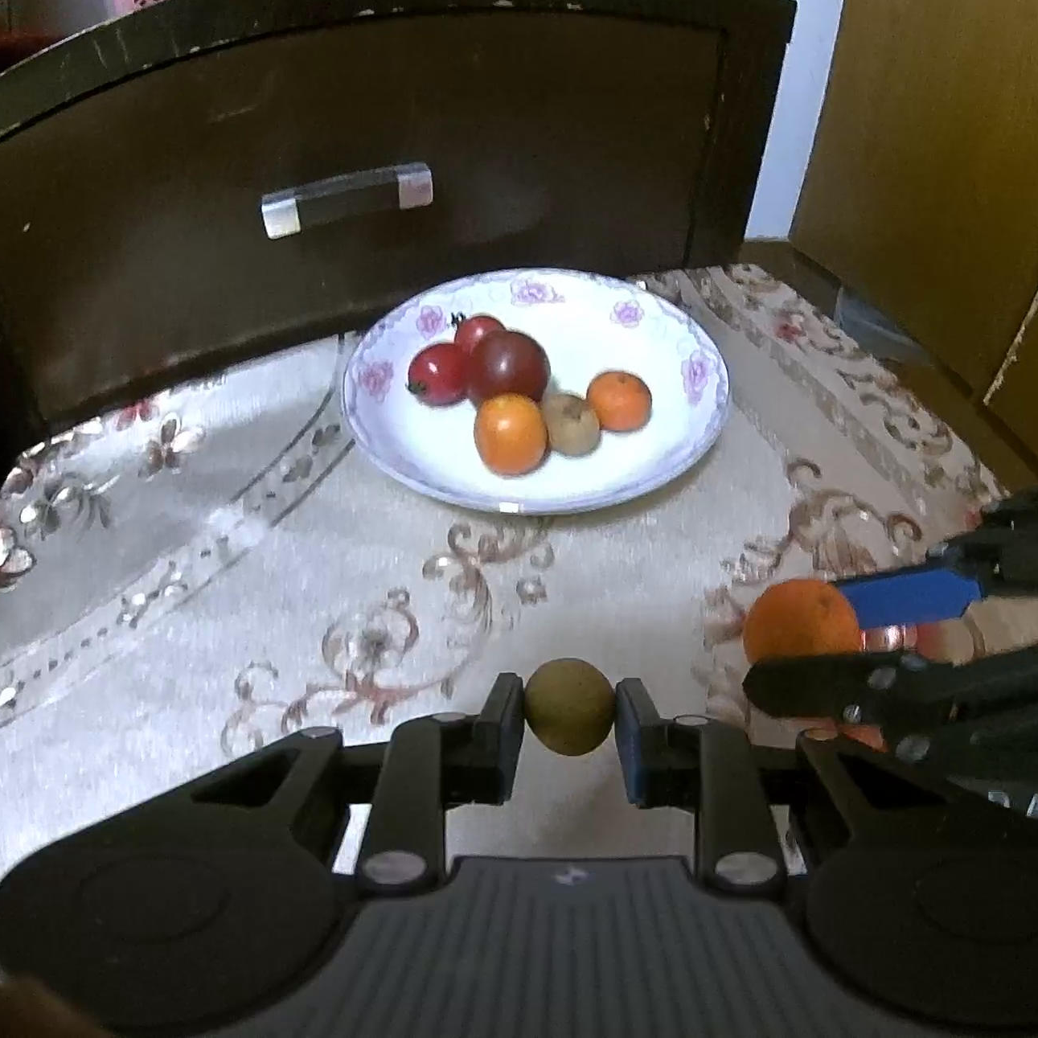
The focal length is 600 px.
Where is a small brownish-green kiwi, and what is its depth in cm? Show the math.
Position in the image: (570, 419)
Edge pixels: (564, 392), (580, 455)
Size in pixels = sqrt((580 - 564)^2 + (455 - 392)^2) = 65 px
True size ≈ 2.9 cm
Depth = focal length * true size / size in pixels = 600 * 2.9 / 65 = 26.8 cm
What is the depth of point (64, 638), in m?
0.20
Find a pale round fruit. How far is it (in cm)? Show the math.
Position in the image: (570, 705)
Edge pixels: (569, 658), (569, 756)
Size in pixels = 756 - 658 = 98 px
True size ≈ 2.4 cm
Depth = focal length * true size / size in pixels = 600 * 2.4 / 98 = 14.7 cm
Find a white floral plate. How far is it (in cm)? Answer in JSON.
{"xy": [592, 325], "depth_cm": 32.2}
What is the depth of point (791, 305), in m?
0.38
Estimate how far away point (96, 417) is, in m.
0.27
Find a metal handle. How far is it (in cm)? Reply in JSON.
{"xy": [404, 186], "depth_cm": 25.9}
